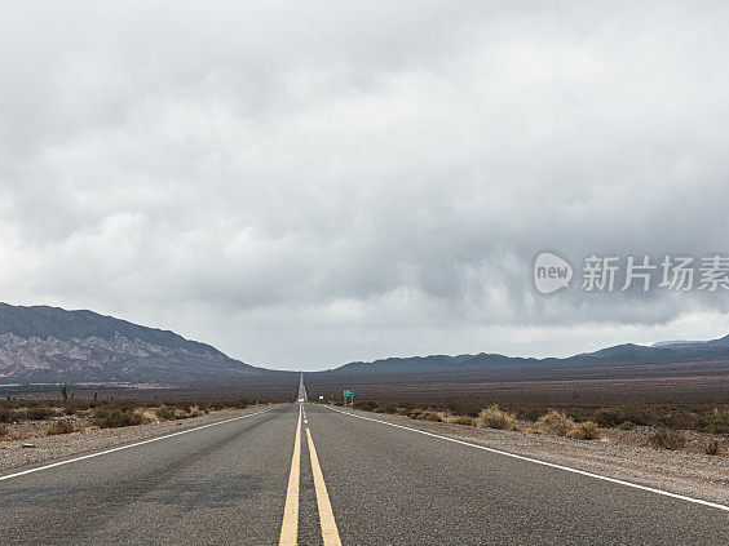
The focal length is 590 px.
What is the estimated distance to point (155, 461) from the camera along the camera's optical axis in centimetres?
1116

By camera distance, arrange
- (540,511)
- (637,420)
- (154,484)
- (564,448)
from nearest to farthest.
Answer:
(540,511)
(154,484)
(564,448)
(637,420)

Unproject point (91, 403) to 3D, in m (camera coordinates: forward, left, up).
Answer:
(66.06, 32.04, -15.34)

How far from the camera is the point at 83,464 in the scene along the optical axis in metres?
10.9

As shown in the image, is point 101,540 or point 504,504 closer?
point 101,540

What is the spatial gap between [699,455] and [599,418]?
23.4m

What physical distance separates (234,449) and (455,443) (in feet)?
19.1

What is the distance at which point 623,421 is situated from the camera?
39720 mm

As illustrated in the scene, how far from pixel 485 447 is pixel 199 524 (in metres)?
10.3

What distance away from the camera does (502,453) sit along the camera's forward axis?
1310 cm

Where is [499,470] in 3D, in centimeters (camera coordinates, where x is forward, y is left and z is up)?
(1002, -220, -327)

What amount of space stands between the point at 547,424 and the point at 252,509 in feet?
85.5

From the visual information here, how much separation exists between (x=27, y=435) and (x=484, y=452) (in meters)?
20.7

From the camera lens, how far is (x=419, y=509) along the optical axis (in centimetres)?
658

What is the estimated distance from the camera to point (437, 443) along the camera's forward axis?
611 inches

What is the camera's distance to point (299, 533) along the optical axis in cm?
531

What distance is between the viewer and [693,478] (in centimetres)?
1050

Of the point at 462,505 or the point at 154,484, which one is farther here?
the point at 154,484

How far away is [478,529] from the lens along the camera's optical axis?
5656 mm

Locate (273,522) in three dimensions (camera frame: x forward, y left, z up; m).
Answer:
(5.84, 0.92, -2.51)

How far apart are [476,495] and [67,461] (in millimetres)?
8415

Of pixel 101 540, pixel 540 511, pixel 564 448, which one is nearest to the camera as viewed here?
pixel 101 540

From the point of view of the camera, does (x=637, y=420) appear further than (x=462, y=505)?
Yes
